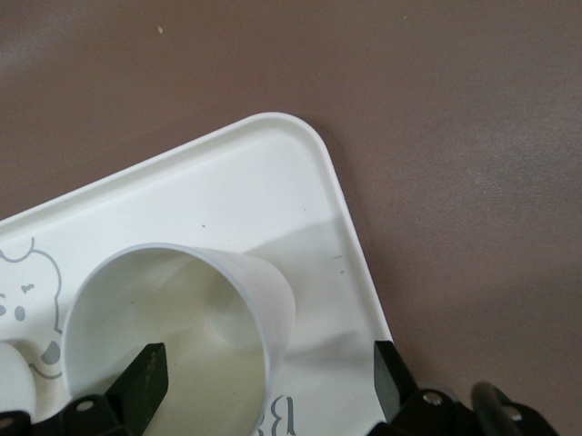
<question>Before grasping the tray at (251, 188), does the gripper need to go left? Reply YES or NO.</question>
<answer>YES</answer>
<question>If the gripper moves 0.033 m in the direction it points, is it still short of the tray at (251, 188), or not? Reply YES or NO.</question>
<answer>YES</answer>
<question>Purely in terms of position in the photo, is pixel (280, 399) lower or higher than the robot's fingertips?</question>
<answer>lower</answer>
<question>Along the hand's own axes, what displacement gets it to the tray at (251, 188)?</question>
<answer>left: 0.012 m / up: 0.073 m / forward: 0.044 m</answer>
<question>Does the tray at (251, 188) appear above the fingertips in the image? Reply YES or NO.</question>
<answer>YES</answer>
